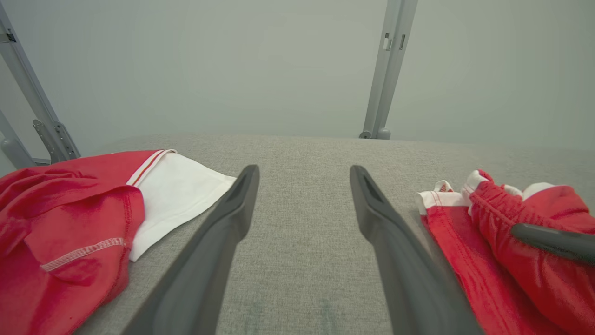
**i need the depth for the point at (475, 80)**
60.5 cm

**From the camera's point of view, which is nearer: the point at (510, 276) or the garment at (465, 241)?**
the point at (510, 276)

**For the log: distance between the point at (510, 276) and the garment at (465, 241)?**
3.3 cm

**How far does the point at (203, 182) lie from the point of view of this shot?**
26.0 cm

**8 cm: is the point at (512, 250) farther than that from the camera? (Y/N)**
Y

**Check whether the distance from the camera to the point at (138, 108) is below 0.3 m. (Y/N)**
N

